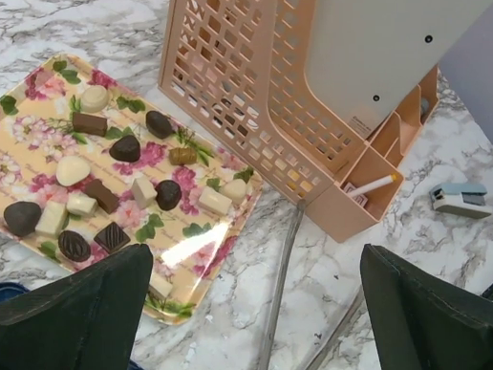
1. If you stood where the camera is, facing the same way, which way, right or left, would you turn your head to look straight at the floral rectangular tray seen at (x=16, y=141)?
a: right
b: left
b
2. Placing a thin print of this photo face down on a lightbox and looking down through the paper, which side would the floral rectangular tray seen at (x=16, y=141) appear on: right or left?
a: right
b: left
a
